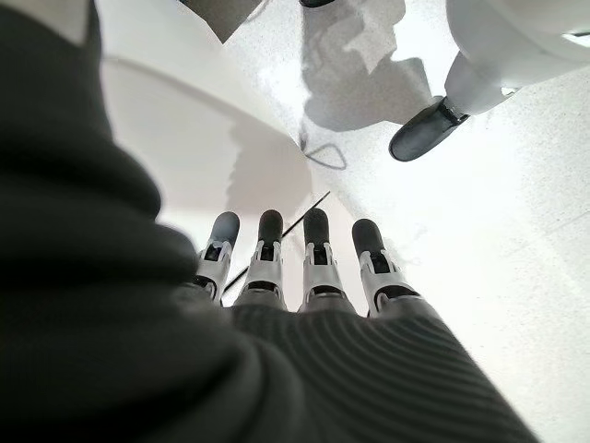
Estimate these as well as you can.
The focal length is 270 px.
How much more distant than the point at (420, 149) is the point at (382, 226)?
about 79 millimetres
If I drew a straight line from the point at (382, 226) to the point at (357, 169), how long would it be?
about 128 millimetres
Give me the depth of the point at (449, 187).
about 508 millimetres
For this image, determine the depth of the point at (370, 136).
about 532 millimetres
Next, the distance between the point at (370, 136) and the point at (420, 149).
about 95 millimetres
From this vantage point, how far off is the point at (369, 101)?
about 517 millimetres
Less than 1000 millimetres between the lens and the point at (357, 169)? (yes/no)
yes
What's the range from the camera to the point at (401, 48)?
about 476 millimetres
